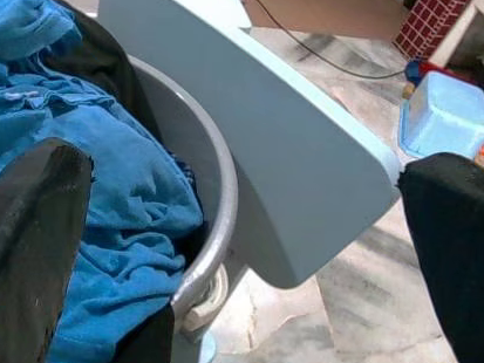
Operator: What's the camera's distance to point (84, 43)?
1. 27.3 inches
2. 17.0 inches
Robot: 2. 17.0 inches
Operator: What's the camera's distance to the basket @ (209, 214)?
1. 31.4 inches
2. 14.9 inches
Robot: 2. 14.9 inches
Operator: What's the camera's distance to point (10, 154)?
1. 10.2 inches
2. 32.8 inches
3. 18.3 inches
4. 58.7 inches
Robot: 1. 10.2 inches
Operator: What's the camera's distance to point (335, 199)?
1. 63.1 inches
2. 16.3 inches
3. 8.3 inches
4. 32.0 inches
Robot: 2. 16.3 inches
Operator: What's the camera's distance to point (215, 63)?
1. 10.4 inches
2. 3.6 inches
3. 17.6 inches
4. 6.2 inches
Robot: 3. 17.6 inches
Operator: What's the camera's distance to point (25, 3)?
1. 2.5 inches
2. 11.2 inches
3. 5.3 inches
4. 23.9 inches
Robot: 2. 11.2 inches
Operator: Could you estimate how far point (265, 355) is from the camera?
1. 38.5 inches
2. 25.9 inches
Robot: 1. 38.5 inches
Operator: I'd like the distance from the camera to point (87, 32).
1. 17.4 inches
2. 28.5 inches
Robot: 1. 17.4 inches
